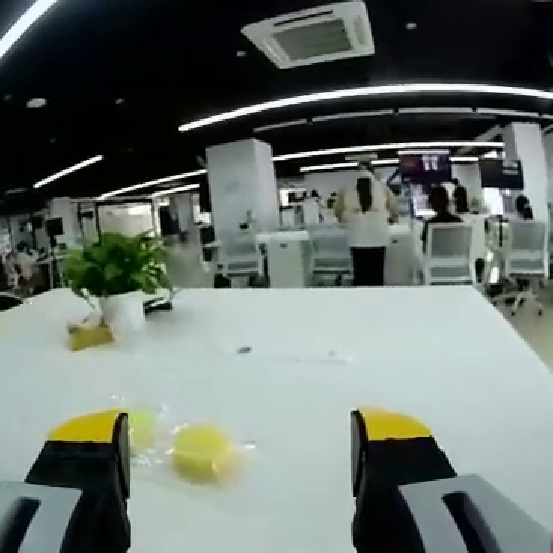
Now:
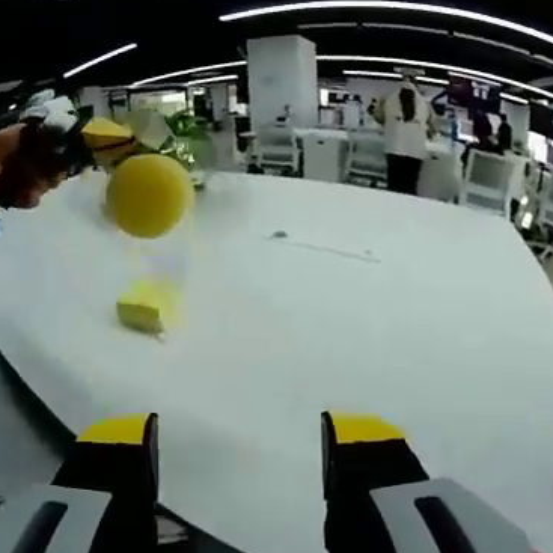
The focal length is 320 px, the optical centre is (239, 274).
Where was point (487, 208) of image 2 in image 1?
[453, 279]
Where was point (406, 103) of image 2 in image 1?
[363, 193]
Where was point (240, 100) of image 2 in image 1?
[203, 209]
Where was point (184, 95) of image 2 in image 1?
[149, 207]
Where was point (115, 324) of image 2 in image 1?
hidden
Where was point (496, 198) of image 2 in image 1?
[460, 264]
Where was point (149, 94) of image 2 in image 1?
[116, 206]
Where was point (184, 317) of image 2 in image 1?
[159, 439]
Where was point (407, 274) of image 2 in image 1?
[378, 369]
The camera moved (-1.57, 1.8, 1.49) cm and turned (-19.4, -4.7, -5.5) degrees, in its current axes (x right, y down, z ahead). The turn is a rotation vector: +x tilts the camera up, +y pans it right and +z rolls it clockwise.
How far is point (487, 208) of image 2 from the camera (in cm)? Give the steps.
Same point in image 1: (453, 279)
Lens distortion: too large to triangulate
Depth ≈ 194.4 cm
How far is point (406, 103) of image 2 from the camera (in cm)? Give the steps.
Same point in image 1: (363, 193)
Lens distortion: too large to triangulate
Depth ≈ 211.7 cm
